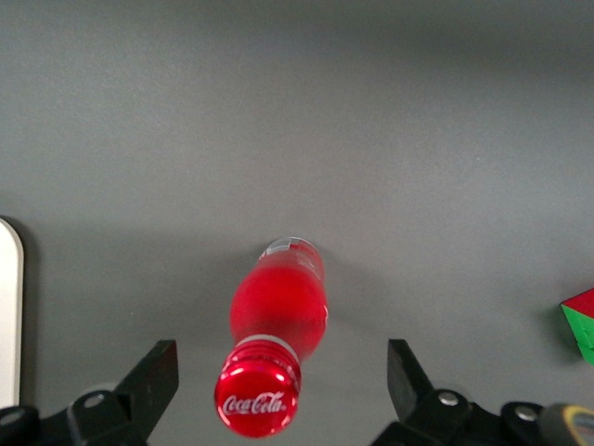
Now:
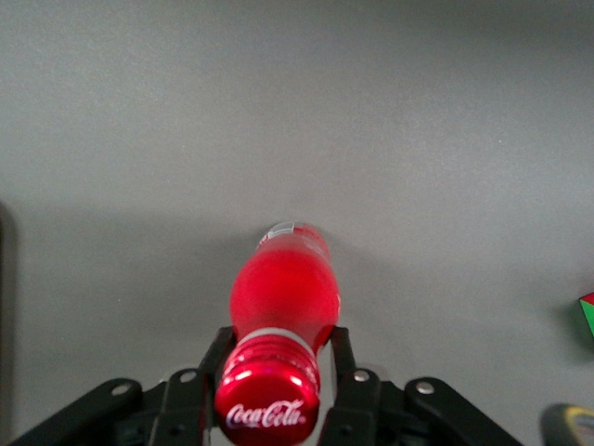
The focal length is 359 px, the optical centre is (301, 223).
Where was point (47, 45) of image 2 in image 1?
[67, 86]
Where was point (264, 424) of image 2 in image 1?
[253, 411]
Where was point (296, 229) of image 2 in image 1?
[292, 245]
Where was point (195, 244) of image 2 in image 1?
[200, 260]
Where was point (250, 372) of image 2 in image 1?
[241, 369]
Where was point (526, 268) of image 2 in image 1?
[509, 276]
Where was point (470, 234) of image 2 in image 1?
[454, 245]
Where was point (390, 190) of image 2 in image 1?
[378, 207]
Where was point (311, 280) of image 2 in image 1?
[300, 291]
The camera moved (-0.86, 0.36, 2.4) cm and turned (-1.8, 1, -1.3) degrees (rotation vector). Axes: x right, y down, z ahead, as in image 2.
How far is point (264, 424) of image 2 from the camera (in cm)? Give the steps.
Match in image 1: (253, 411)
Lens distortion: small
Corrected for the turn = (253, 411) rotated by (1.8, -1, 1.3) degrees = (243, 396)
Disparity in y = 396 − 424 = -28 px
Pixels from centre = 396 − 223 = 173 px
Depth = (focal length × move down − pixels from centre × move ahead) ÷ disparity = (359 × 0.36 − 173 × 2.4) ÷ (-28) = (129.24 − 415.2) ÷ (-28) = -285.96 ÷ (-28) = 10.2 cm
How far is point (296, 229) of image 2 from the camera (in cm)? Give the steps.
Match in image 1: (292, 245)
Lens distortion: small
Corrected for the turn = (292, 245) rotated by (1.8, -1, 1.3) degrees = (285, 233)
Disparity in x = 285 − 296 = -11 px
Pixels from centre = 285 − 301 = -16 px
Depth = (focal length × move right − pixels from centre × move ahead) ÷ disparity = (359 × (-0.86) − (-16) × 2.4) ÷ (-11) = (-308.74 − (-38.4)) ÷ (-11) = -270.34 ÷ (-11) = 24.6 cm
